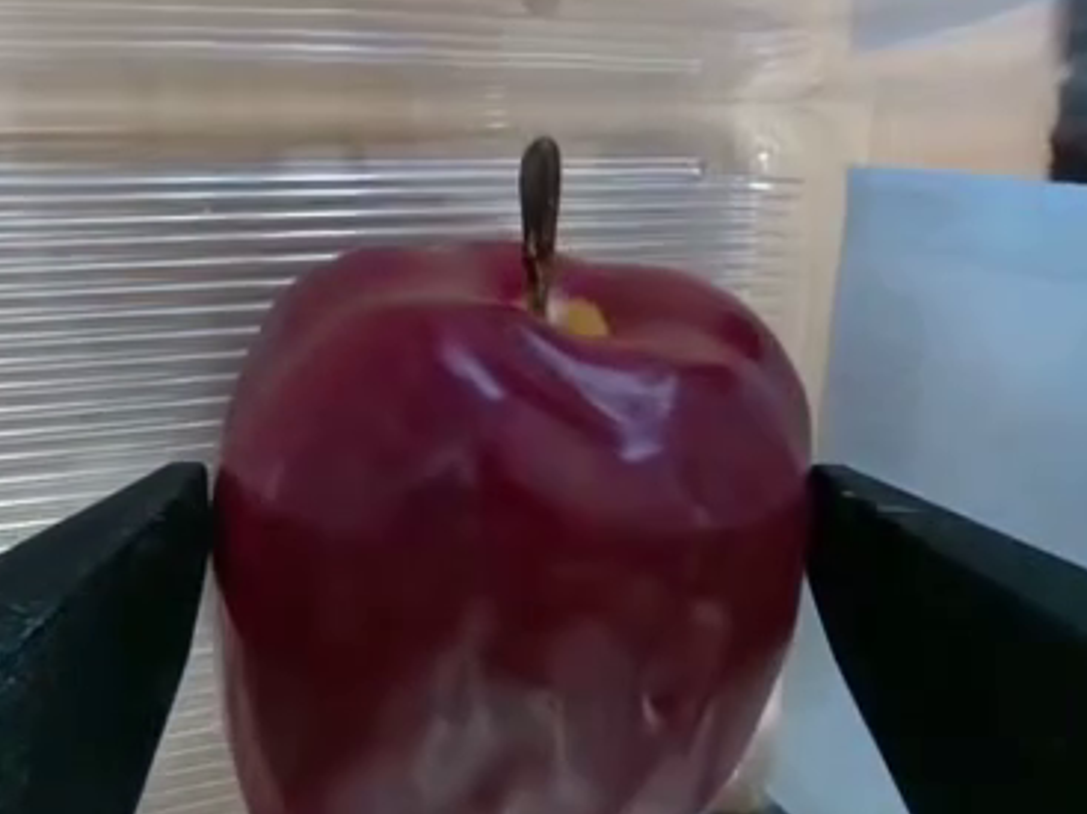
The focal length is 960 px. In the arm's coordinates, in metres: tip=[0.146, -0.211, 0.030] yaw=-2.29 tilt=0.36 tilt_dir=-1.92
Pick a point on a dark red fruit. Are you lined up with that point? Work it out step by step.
Dark red fruit: pixel (510, 575)
Going straight down, the gripper lands at: (500, 499)
Error right in the image: about -0.008 m
Error up in the image: about 0.002 m
Image right, in the arm's axes = (cos(yaw), sin(yaw)) = (cos(-2.29), sin(-2.29)) = (-0.659, -0.752)
Image up, in the arm's axes = (-sin(yaw), cos(yaw)) = (0.752, -0.659)
Move = error right * image right + error up * image up = -0.008 * (-0.659, -0.752) + 0.002 * (0.752, -0.659) = (0.007, 0.005) m
Goal = tip + move = (0.146, -0.211) + (0.007, 0.005) = (0.153, -0.206) m
Length of the move = sqrt(0.007^2 + 0.005^2) = 0.009 m
Lined up (within 0.02 m)? 0.009 < 0.02, so yes
